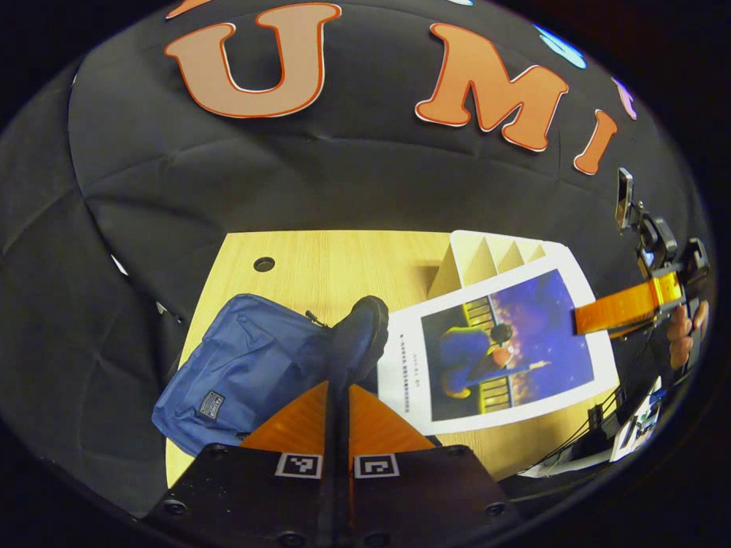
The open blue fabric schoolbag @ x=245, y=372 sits 0.323 metres from the camera.
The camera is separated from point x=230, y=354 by 0.336 metres.
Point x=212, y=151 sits 0.436 metres from the camera.
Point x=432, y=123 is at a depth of 0.437 metres.
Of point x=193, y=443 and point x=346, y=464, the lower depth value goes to point x=346, y=464.
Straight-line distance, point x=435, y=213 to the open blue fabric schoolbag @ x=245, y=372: 0.652 metres.
